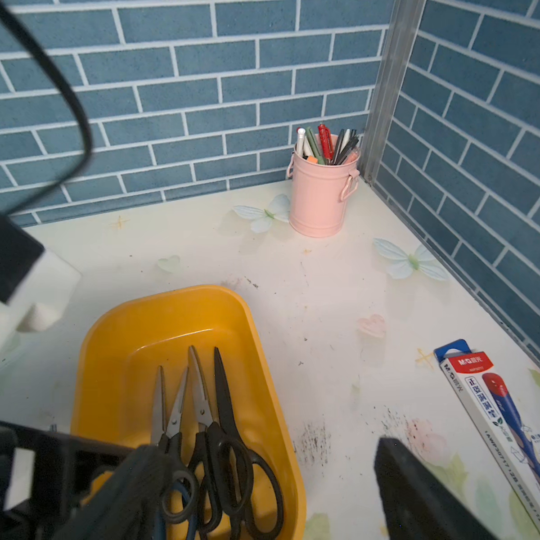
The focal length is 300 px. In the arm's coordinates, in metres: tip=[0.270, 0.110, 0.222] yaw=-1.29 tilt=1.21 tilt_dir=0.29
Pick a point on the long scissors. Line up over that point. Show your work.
Long scissors: at (227, 488)
Going straight down, the gripper lands at: (267, 532)
Error right in the image: about -0.032 m
Error up in the image: about 0.025 m
Image right, in the arm's axes = (cos(yaw), sin(yaw)) = (cos(-1.29), sin(-1.29)) = (0.277, -0.961)
Image up, in the arm's axes = (-sin(yaw), cos(yaw)) = (0.961, 0.277)
Move = error right * image right + error up * image up = -0.032 * (0.277, -0.961) + 0.025 * (0.961, 0.277) = (0.015, 0.038) m
New position = tip + move = (0.270, 0.110) + (0.015, 0.038) = (0.285, 0.148) m
Length of the move = sqrt(0.015^2 + 0.038^2) = 0.041 m
Lined up before moving (within 0.02 m)? 0.041 >= 0.02, so no
